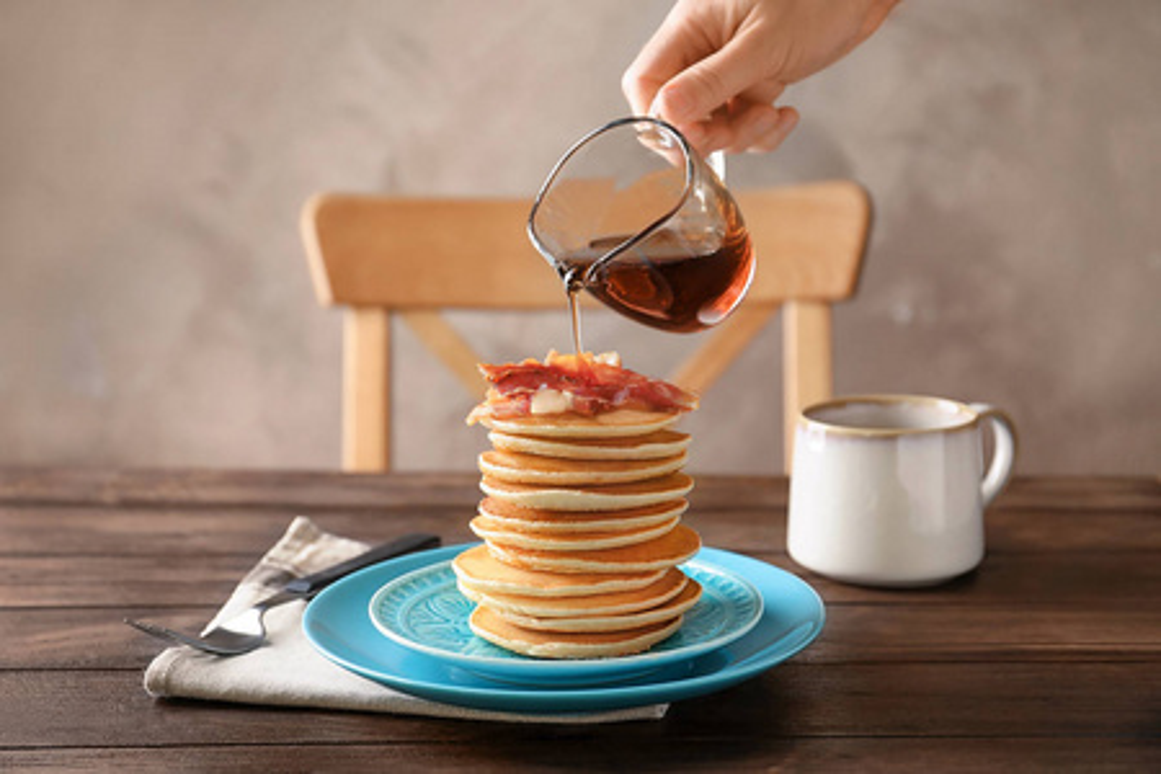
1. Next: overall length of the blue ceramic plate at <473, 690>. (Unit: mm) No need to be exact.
247 mm
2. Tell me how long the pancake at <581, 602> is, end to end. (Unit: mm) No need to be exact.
109 mm
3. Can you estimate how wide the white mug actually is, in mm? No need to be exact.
113 mm
